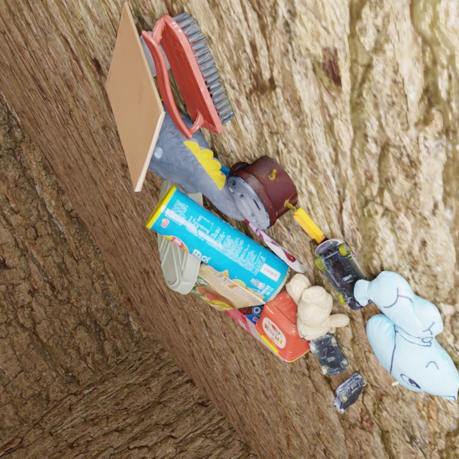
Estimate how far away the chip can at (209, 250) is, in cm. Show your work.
Opposite edges: (158, 202), (279, 292)
Physical size parallel to the image plane ≈ 21.9 cm
Size in pixels = √((279 − 158)² + (292 − 202)²) = 151 px
Focal length ≈ 580 px
Distance from the camera = focal length × physical size / size in pixels = 580 × 21.9 / 151 = 84.1 cm
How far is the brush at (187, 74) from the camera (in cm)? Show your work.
Opposite edges: (168, 15), (211, 131)
Physical size parallel to the image plane ≈ 14.6 cm
Size in pixels = √((211 − 168)² + (131 − 15)²) = 124 px
Distance from the camera = focal length × physical size / size in pixels = 580 × 14.6 / 124 = 68.3 cm
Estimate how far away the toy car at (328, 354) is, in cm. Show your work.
Opposite edges: (319, 337), (338, 373)
Physical size parallel to the image plane ≈ 6.4 cm
Size in pixels = √((338 − 319)² + (373 − 337)²) = 41 px
Distance from the camera = focal length × physical size / size in pixels = 580 × 6.4 / 41 = 90.5 cm
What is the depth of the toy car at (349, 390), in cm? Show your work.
Opposite edges: (334, 406), (364, 378)
Physical size parallel to the image plane ≈ 6.6 cm
Size in pixels = √((364 − 334)² + (406 − 378)²) = 41 px
Distance from the camera = focal length × physical size / size in pixels = 580 × 6.6 / 41 = 93.4 cm
